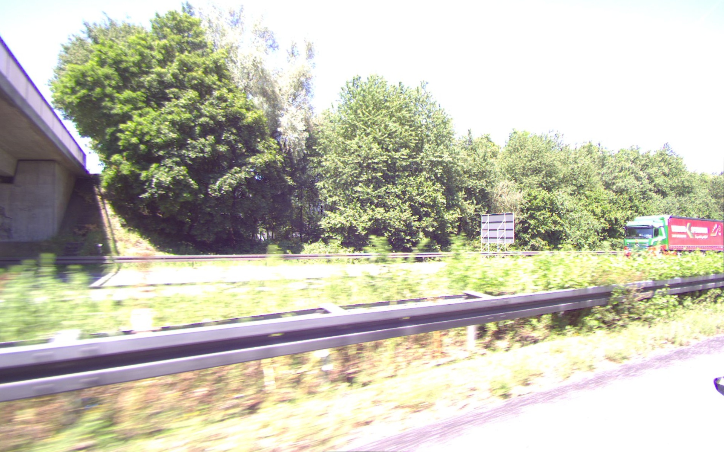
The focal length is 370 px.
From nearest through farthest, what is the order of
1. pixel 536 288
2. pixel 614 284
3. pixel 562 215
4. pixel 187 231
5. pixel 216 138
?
1. pixel 536 288
2. pixel 614 284
3. pixel 216 138
4. pixel 187 231
5. pixel 562 215

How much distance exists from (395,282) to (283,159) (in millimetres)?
29413

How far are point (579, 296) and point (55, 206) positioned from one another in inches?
1128

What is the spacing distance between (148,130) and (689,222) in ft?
160

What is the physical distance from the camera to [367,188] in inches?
1282

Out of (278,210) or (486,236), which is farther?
(486,236)

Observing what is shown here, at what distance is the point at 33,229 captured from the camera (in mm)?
21813

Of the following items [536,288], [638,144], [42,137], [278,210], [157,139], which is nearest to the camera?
[536,288]

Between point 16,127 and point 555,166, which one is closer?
point 16,127

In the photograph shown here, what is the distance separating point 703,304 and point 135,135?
2702 centimetres

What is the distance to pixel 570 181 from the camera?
5216cm

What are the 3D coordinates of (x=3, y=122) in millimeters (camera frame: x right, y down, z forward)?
(-14929, -4240, 15357)

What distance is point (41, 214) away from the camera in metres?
22.0

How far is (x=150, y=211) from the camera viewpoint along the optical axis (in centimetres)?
2871

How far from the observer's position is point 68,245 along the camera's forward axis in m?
21.2

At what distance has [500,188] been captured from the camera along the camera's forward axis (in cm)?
4395

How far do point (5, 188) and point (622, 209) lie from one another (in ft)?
212

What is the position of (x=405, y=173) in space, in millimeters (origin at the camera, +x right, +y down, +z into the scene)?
(4152, -5334, 37406)

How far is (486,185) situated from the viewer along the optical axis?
4044 centimetres

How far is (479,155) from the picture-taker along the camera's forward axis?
42.5 meters

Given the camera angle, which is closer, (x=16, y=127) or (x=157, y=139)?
(x=16, y=127)

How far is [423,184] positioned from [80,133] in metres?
28.4

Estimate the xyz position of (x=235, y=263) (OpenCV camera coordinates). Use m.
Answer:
(-7.87, 2.03, 22.57)
